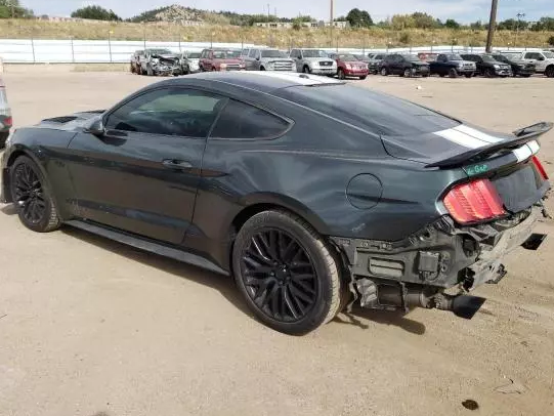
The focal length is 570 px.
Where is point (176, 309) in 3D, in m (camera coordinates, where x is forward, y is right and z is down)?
(3.84, -0.68, 0.69)

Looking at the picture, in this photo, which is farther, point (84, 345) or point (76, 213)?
point (76, 213)

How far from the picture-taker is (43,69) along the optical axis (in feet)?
126

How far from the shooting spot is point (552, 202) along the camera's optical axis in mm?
6359

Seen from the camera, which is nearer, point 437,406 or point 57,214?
point 437,406

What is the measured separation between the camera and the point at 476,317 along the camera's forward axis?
3.77 meters

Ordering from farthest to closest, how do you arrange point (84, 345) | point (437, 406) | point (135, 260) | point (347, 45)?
point (347, 45)
point (135, 260)
point (84, 345)
point (437, 406)

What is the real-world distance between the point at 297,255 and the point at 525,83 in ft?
94.9

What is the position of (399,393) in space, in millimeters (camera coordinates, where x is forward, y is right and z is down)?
(2950, 637, 963)

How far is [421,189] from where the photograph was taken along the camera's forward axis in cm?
294

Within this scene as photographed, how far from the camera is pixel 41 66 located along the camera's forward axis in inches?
1539

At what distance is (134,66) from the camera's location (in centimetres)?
3584

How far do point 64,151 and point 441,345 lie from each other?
3365 mm

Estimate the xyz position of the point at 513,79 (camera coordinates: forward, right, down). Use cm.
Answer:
(3255, 1367, -743)

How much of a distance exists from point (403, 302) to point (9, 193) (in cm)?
408

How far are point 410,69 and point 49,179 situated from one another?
32.6m

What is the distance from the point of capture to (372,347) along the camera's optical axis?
339 centimetres

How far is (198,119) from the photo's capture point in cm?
398

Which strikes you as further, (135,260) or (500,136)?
(135,260)

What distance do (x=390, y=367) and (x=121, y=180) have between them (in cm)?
241

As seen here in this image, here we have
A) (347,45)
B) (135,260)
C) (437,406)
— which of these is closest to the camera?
(437,406)

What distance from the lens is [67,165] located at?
4.76 meters

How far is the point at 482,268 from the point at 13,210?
16.2 ft
